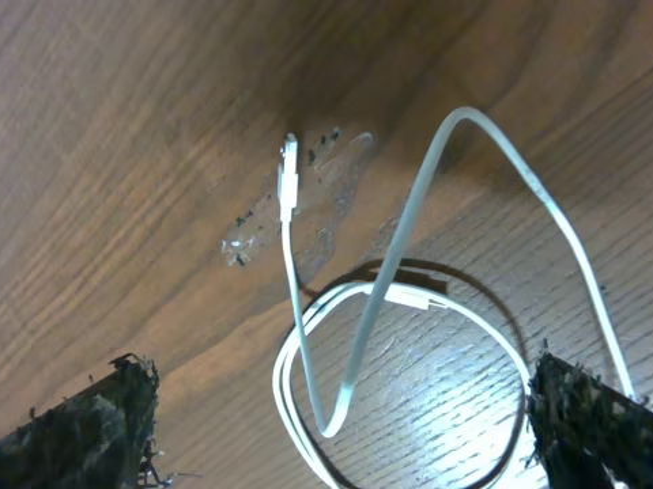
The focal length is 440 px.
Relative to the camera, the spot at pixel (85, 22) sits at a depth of 19.8 centimeters.
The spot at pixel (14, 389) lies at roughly 25.5 centimeters from the camera.
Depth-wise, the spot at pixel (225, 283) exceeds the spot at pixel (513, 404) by 3.1 centimeters.
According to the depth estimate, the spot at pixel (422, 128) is 16.0 centimeters from the camera.
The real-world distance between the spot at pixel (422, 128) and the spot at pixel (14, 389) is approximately 26.7 centimeters.
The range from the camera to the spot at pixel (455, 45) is 15.2 centimeters.
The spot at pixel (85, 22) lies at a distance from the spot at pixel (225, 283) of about 13.4 centimeters.
